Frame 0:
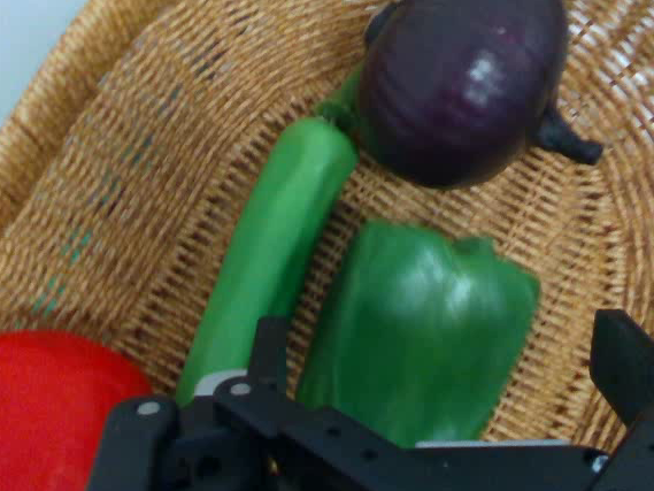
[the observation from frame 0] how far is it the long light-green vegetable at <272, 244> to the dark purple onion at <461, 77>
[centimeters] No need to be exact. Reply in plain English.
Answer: The actual distance between the long light-green vegetable at <272, 244> and the dark purple onion at <461, 77> is close to 9 cm.
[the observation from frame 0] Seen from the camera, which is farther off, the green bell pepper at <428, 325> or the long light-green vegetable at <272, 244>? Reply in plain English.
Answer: Between the green bell pepper at <428, 325> and the long light-green vegetable at <272, 244>, the object deeper in the scene is the long light-green vegetable.
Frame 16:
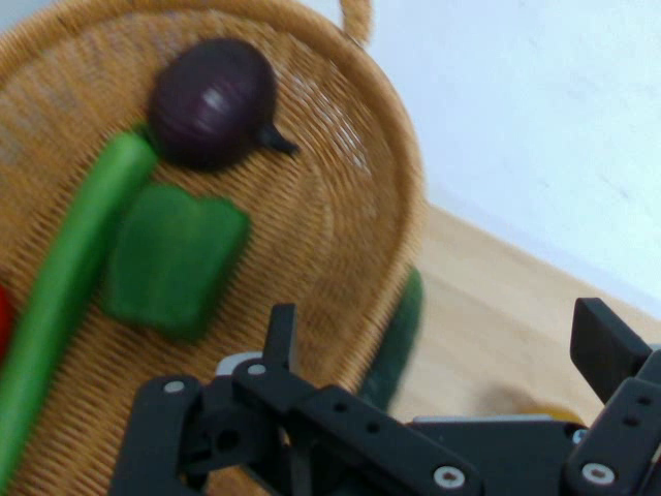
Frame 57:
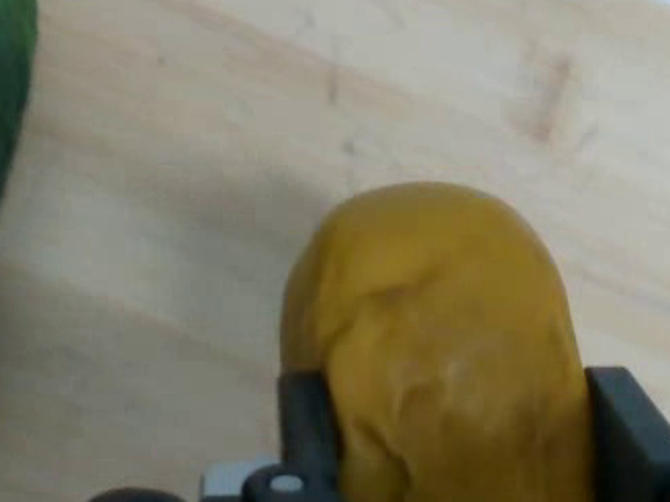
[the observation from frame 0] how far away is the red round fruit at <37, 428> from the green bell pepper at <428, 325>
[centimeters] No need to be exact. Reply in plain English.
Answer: The vector from the green bell pepper at <428, 325> to the red round fruit at <37, 428> has a length of 12 cm.
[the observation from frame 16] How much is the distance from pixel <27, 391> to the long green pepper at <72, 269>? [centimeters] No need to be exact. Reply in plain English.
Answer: The distance of pixel <27, 391> from the long green pepper at <72, 269> is about 7 cm.
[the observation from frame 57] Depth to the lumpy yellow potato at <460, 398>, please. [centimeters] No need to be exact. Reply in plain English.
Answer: The lumpy yellow potato at <460, 398> has a depth from the camera of 18 cm.
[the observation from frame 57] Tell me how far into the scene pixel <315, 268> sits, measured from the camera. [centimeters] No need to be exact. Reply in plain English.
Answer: The distance between the lens and pixel <315, 268> is 20 cm.
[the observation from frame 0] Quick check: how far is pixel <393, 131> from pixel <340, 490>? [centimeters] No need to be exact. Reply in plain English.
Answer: Pixel <340, 490> lies at a distance from pixel <393, 131> of about 15 cm.
